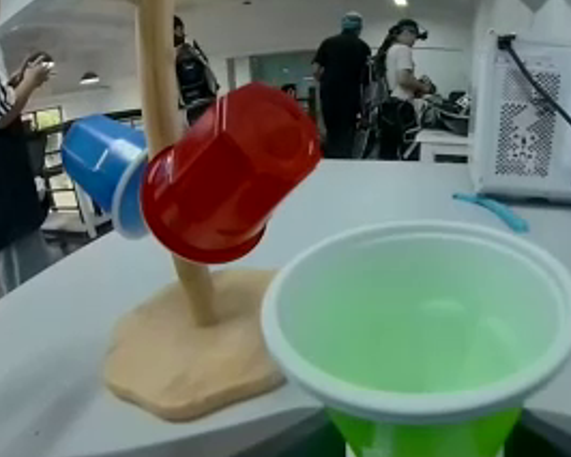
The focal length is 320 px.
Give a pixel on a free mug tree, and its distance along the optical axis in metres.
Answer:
(164, 26), 0.175 metres

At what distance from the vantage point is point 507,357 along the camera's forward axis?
0.223 feet

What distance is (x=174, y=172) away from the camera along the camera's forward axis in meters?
0.15

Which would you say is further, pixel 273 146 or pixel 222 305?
pixel 222 305

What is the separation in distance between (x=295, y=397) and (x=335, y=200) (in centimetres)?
37.6

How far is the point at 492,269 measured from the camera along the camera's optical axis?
78 millimetres

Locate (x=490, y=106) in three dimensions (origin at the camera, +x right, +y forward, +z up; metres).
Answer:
(0.268, 0.369, 0.179)

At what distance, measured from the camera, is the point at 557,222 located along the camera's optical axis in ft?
1.08

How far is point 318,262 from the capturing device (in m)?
0.10

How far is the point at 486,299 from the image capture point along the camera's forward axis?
0.08 m

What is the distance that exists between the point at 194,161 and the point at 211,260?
0.190 ft

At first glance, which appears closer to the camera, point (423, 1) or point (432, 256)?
point (432, 256)

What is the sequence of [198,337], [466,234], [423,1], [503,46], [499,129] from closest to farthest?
[466,234] < [198,337] < [503,46] < [499,129] < [423,1]

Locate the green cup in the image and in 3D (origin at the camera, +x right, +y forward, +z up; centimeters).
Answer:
[421,329], at (4.2, 9.4, -3.3)

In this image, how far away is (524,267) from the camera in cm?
7.0

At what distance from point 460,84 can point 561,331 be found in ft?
18.96

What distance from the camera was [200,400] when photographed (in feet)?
0.58

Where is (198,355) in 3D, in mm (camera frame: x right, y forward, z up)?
(-59, 210, -78)

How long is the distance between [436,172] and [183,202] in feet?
2.04
